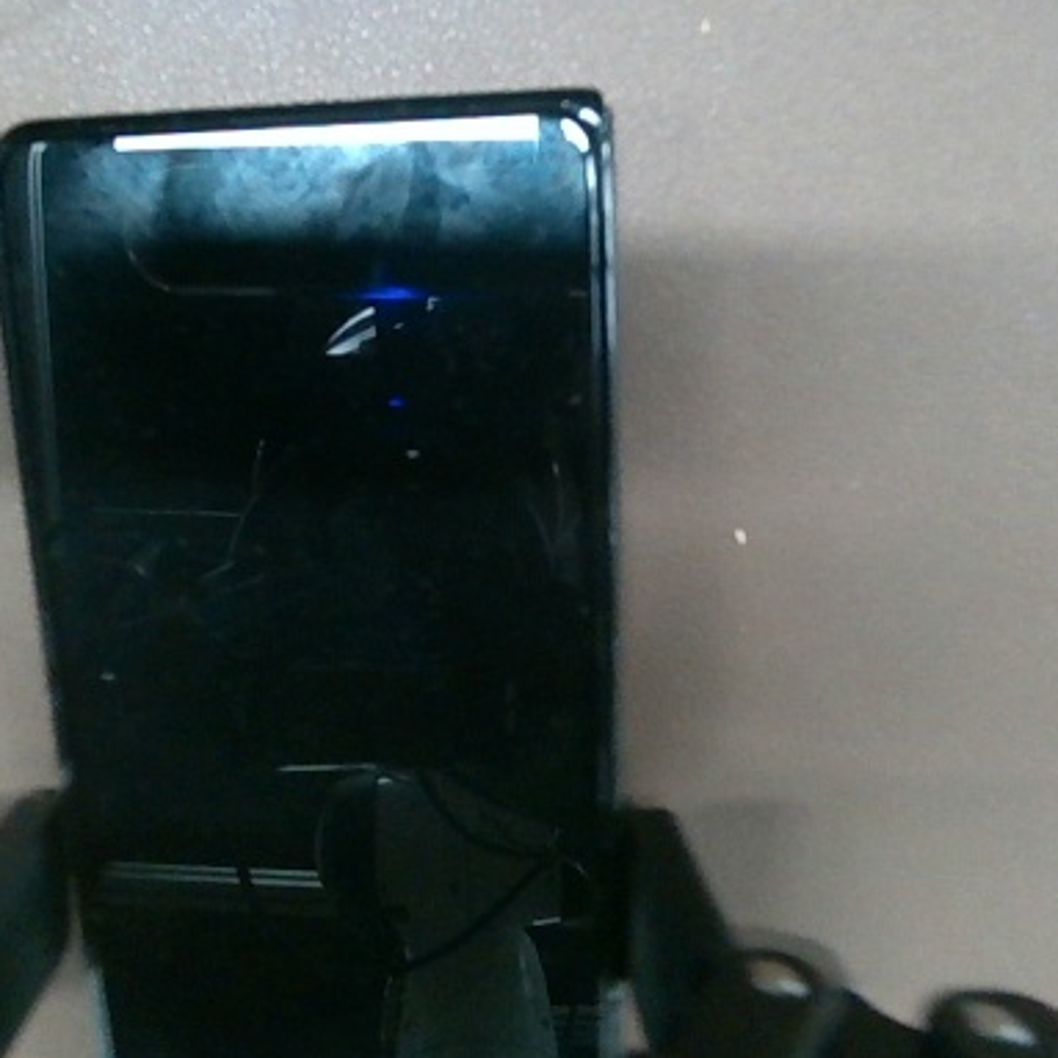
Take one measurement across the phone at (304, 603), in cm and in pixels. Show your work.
Real size ≈ 6.8 cm
Opposite edges: (42, 608), (611, 598)
Apparent size = √((611 - 42)² + (608 - 598)²) = 569 px
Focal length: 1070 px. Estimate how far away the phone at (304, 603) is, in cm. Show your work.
Depth = focal length × real size / apparent size = 1070 × 6.8 / 569 = 12.8 cm
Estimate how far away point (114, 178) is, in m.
0.117
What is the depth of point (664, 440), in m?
0.137
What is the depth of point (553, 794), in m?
0.132
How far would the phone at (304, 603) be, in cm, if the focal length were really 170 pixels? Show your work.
Depth = focal length × real size / apparent size = 170 × 6.8 / 569 = 2.0 cm
